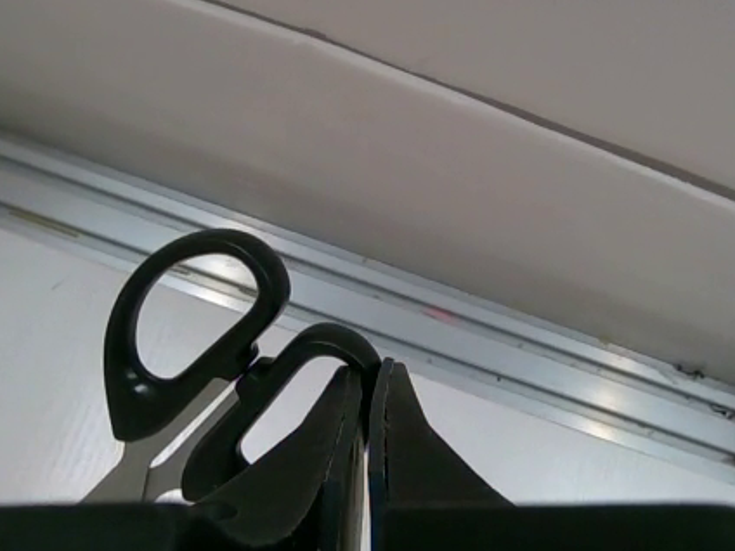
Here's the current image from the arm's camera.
Measured from the camera, is the spot at pixel 143,32 farther than the spot at pixel 11,252?
1: No
2: Yes
1
I want to know how far the spot at pixel 664,492 is from the camera.
1: 798 millimetres
2: 205 millimetres
3: 404 millimetres
3
Who's closer to the camera, the spot at pixel 359,456 or the spot at pixel 611,151?
1: the spot at pixel 611,151
2: the spot at pixel 359,456
2
how far behind the spot at pixel 656,99, depth-wise, is the spot at pixel 156,186?
1: 120 millimetres
2: 191 millimetres
2
What is the true 3D distance from the spot at pixel 359,456 to the spot at pixel 611,151?
1: 413 millimetres
2: 1149 millimetres
3: 688 millimetres
4: 247 millimetres
4
